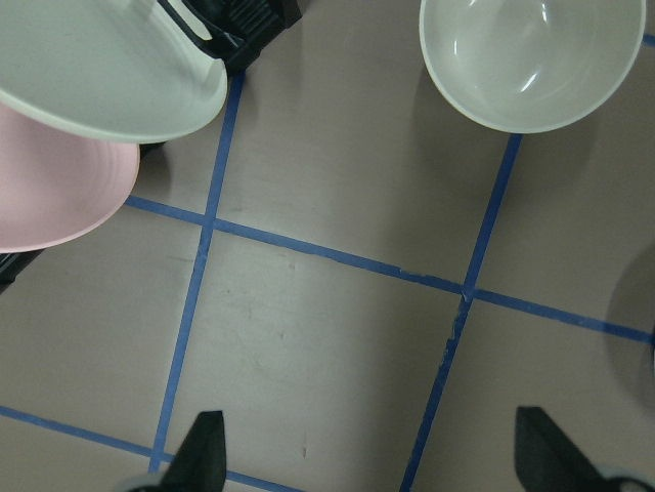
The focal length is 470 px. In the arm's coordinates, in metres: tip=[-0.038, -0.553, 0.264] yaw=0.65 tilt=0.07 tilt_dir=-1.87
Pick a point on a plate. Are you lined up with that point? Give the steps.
Plate: pixel (96, 69)
Going straight down, the gripper lands at: (361, 267)
Error right in the image ≈ -0.177 m
Error up in the image ≈ 0.154 m
Image right, in the arm's axes = (cos(yaw), sin(yaw)) = (cos(0.65), sin(0.65)) = (0.796, 0.605)
Image up, in the arm's axes = (-sin(yaw), cos(yaw)) = (-0.605, 0.796)
Move = error right · image right + error up · image up = -0.177 · (0.796, 0.605) + 0.154 · (-0.605, 0.796) = (-0.234, 0.015) m
Target = tip + move = (-0.038, -0.553) + (-0.234, 0.015) = (-0.272, -0.538) m
Distance to move = √((-0.234)² + 0.015²) = 0.234 m
Lined up (within 0.02 m)? 0.234 ≥ 0.02, so no
